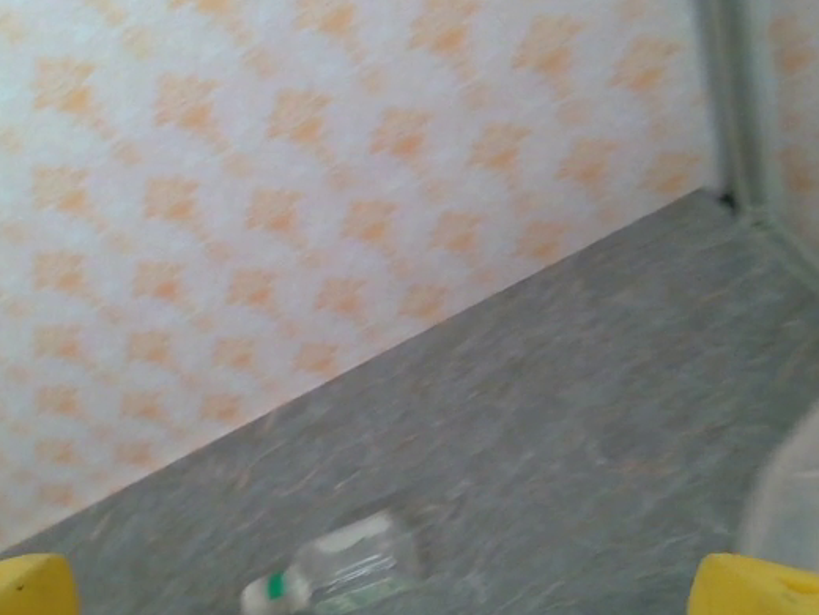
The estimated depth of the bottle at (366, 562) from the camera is 50.3 centimetres.
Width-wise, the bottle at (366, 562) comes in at 6.8 centimetres.
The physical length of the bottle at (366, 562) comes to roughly 16.9 centimetres.
